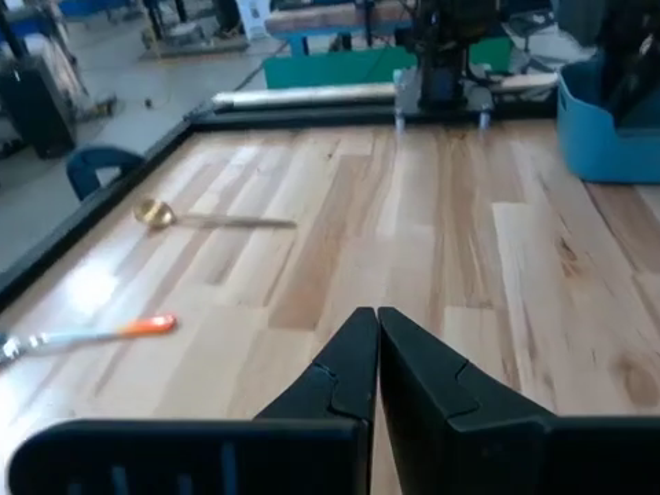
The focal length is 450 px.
Q1. Pick the nearer of the spot at pixel (134, 69) and the spot at pixel (146, 245). Reply in plain English.
A1. It looks like the spot at pixel (146, 245) is nearer.

Q2. How distant is the spot at pixel (0, 470) from the spot at pixel (29, 198)? Reply in plain English.
A2. It comes to 2952 mm.

Q3. So how far is the spot at pixel (134, 69) from the spot at pixel (146, 245)? Reply in plain English.
A3. About 5397 mm, straight-line.

Q4. From the camera's point of view, which is nearer: the spot at pixel (0, 470) or the spot at pixel (436, 393)? Reply in plain English.
A4. The nearer one is the spot at pixel (436, 393).

Q5. Need depth of the spot at pixel (29, 198) from the camera. Reply in plain English.
A5. Depth: 2690 mm.

Q6. What's the camera depth reading for the spot at pixel (605, 32)? Reply in plain English.
A6. About 344 mm.

Q7. Distance of the spot at pixel (409, 281) from the lens? Reply in plain English.
A7. It's 347 mm away.

